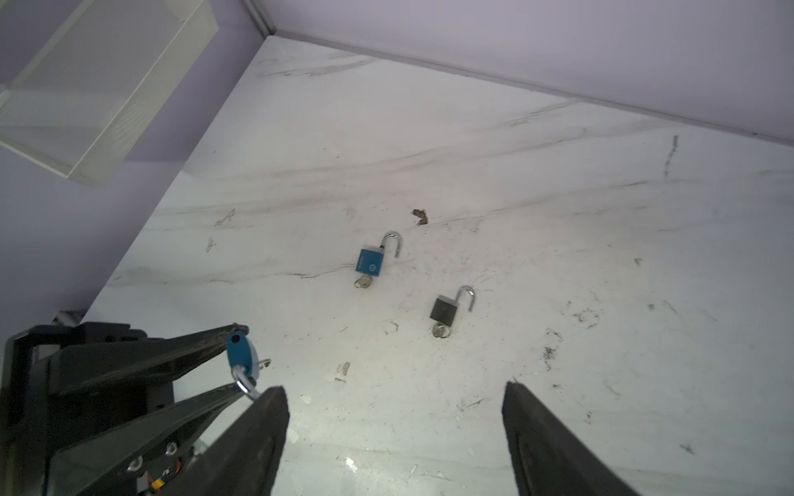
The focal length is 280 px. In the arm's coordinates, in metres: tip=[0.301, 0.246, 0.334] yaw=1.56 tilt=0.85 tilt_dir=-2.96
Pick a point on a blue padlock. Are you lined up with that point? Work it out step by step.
Blue padlock: pixel (370, 257)
Going straight down, the gripper lands at: (438, 363)
Gap right in the picture: about -0.094 m
Gap up in the picture: about 0.146 m
Picture right, in the arm's axes = (cos(yaw), sin(yaw)) = (cos(1.56), sin(1.56)) = (0.011, 1.000)
Picture up, in the arm's axes = (-sin(yaw), cos(yaw)) = (-1.000, 0.011)
Move = gap right * picture right + gap up * picture up = -0.094 * (0.011, 1.000) + 0.146 * (-1.000, 0.011) = (-0.147, -0.092) m
New position = tip + move = (0.301, 0.246) + (-0.147, -0.092) = (0.154, 0.154) m
Distance to move = sqrt((-0.147)^2 + (-0.092)^2) = 0.173 m
Lined up (within 0.02 m)? 0.173 >= 0.02, so no
